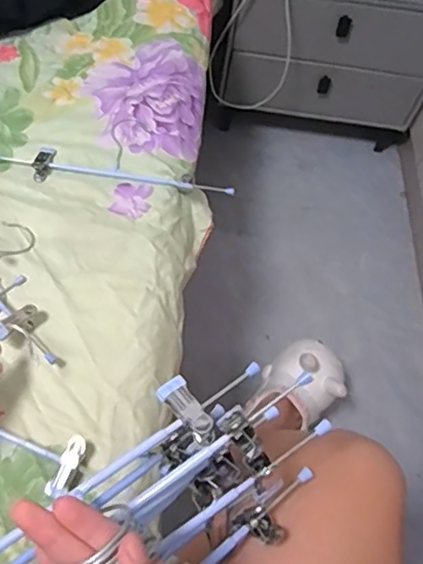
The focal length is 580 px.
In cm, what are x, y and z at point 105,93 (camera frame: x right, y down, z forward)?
(-14.6, -26.0, 75.9)

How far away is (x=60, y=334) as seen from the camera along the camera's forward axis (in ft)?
1.968

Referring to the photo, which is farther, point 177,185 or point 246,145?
point 246,145

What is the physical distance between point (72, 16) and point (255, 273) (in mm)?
592

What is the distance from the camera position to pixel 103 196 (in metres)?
0.681

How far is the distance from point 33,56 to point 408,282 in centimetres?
83.0

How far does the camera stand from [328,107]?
1.218m

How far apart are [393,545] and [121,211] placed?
433 millimetres

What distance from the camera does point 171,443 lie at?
1.416 ft

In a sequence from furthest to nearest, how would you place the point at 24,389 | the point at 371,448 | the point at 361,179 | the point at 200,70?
the point at 361,179 > the point at 200,70 > the point at 24,389 > the point at 371,448

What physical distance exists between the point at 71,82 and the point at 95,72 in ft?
0.127

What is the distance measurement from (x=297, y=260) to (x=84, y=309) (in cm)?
65.7

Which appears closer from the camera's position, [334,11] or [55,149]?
[55,149]

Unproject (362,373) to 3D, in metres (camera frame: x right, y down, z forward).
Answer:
(0.272, 0.163, 1.096)

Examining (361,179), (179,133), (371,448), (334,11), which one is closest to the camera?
(371,448)

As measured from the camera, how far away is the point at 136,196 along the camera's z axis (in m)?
0.686

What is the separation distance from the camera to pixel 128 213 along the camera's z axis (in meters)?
0.679

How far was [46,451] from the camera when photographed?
53.2 centimetres

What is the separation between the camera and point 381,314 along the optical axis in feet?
3.756

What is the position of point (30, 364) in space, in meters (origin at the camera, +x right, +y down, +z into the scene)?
(-0.182, 0.082, 0.577)

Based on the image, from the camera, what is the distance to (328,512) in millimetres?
425

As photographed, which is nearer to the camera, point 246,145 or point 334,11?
point 334,11

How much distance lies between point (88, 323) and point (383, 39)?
808mm
